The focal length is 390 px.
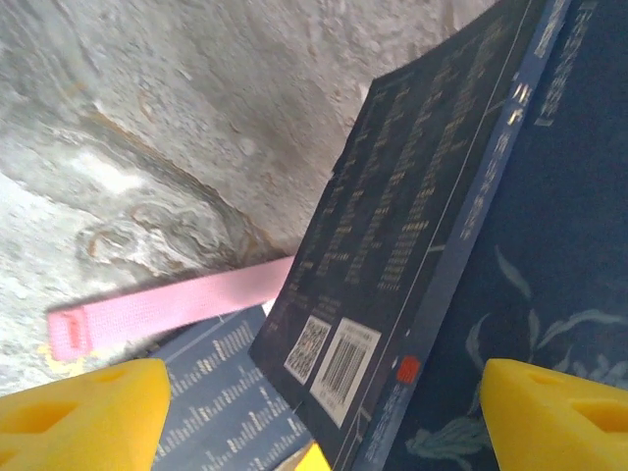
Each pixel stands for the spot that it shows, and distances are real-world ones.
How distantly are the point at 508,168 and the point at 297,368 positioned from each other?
101 millimetres

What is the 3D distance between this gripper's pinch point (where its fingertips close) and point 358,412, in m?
0.02

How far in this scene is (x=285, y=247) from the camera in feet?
0.89

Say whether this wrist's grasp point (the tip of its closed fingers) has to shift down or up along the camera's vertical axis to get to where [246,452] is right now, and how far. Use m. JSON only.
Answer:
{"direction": "down", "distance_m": 0.115}

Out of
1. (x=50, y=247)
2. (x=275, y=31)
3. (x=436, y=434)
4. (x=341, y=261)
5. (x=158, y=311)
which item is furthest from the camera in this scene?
(x=275, y=31)

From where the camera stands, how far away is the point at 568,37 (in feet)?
0.37

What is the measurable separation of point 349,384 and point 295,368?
1.50 inches

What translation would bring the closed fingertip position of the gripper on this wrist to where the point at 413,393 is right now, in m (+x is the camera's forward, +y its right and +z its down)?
(0.010, 0.024, 0.008)

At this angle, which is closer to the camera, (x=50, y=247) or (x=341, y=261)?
(x=341, y=261)

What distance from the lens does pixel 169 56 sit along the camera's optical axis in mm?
204

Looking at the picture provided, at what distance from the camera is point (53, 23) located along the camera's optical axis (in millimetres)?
171

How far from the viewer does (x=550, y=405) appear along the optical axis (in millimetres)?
67

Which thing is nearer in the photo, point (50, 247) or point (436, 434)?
point (436, 434)

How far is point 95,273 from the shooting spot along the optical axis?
0.646ft

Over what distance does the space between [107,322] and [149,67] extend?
136 mm

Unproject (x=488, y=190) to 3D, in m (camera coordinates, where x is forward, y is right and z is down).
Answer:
(0.108, 0.048, -0.013)

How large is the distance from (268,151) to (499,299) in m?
0.18

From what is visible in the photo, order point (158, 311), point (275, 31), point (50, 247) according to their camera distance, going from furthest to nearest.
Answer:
1. point (275, 31)
2. point (158, 311)
3. point (50, 247)

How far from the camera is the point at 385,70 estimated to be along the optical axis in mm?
309

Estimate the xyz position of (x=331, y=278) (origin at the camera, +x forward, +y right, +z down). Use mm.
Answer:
(156, 5, 17)

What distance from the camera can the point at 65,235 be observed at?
0.19 metres

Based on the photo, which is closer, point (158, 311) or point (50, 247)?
point (50, 247)

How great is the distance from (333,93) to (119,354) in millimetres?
218

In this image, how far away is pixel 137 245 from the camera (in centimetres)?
20.8

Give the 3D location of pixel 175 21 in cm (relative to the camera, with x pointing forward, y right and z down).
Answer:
(20.3, -7.7, -11.4)

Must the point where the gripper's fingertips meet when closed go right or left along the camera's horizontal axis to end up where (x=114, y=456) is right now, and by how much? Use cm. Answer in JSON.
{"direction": "left", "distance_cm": 4.0}

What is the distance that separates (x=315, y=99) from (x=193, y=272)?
143 mm
